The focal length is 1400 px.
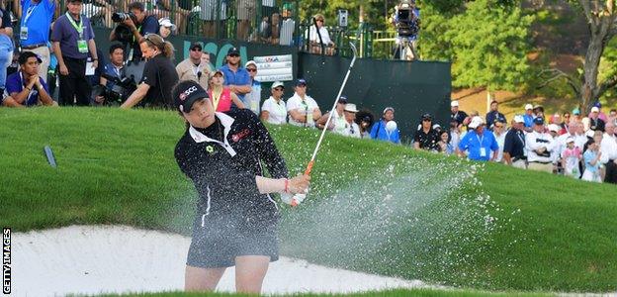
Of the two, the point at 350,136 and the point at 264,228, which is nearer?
the point at 264,228

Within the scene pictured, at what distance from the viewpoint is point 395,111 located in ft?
90.1

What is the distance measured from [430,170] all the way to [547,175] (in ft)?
10.6

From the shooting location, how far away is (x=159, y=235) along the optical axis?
1545cm

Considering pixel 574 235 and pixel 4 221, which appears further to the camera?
pixel 574 235

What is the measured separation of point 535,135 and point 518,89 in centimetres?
3000

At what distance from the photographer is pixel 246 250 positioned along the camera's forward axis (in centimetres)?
965

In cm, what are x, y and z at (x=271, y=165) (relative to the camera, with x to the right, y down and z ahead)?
(-26, 12, 981)

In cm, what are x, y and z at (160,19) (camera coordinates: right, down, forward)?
(-232, -202, 2200)

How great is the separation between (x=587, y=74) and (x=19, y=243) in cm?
3329

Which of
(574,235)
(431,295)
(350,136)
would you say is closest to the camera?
(431,295)

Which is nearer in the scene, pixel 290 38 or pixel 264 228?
pixel 264 228

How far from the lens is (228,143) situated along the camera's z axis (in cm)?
960

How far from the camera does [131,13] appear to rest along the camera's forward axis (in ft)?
65.7

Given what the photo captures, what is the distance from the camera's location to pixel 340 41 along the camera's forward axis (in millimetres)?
27812

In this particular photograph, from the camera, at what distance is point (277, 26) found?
26.4 metres

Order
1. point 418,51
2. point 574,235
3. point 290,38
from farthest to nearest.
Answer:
point 418,51
point 290,38
point 574,235

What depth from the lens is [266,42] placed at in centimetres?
2597

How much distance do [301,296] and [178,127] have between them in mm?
10691

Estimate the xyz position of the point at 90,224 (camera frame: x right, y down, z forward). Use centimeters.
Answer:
(-238, 82, 1529)

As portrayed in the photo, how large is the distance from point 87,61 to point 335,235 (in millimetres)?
4839

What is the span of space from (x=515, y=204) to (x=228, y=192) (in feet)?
31.1

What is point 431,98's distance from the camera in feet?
91.8
